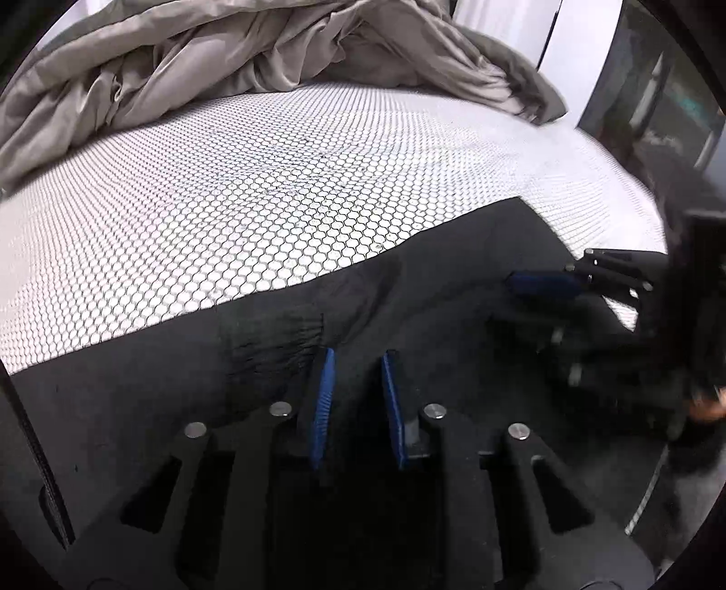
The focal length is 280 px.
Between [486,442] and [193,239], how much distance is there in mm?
213

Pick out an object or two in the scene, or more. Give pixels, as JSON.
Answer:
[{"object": "crumpled grey-beige duvet", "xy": [218, 59]}]

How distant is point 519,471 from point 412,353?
0.323 ft

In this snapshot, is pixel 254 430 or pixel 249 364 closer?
pixel 254 430

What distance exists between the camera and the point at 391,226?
0.22 metres

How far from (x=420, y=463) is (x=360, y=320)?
0.10m

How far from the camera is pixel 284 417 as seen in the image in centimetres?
7.6

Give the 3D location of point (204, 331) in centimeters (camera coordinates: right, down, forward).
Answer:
(-8.6, 1.9, 14.2)

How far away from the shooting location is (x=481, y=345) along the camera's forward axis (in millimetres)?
156

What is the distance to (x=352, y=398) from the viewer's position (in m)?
0.13

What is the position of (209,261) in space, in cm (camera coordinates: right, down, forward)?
(-10.1, -2.6, 17.2)

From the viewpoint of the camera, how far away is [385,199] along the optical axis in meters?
0.24

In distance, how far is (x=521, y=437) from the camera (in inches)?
2.52

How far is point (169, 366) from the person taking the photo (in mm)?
125

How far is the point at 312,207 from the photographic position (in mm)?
220

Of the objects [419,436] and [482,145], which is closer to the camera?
[419,436]

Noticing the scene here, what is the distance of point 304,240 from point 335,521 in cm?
17.5
